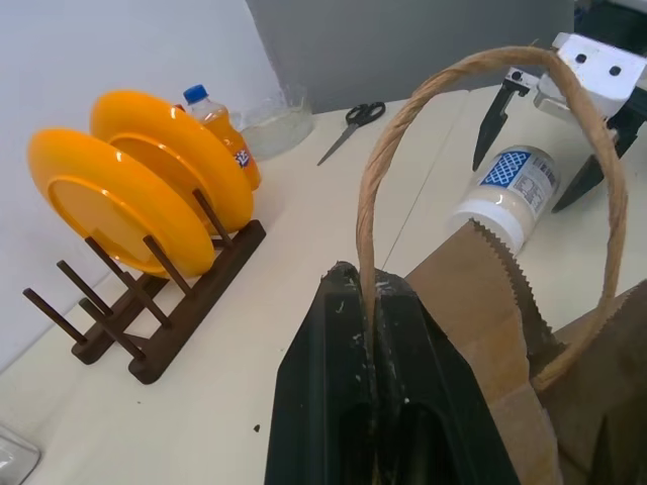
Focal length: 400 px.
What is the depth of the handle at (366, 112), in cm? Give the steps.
Physical size ≈ 7.3 cm
Opposite edges: (346, 122), (384, 104)
Size in the image = √((384 − 346)² + (122 − 104)²) = 42 px
Distance = focal length × physical size / size in the image = 400 × 7.3 / 42 = 69.5 cm
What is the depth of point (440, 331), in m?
0.069
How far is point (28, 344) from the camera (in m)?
0.488
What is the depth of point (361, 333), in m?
0.067
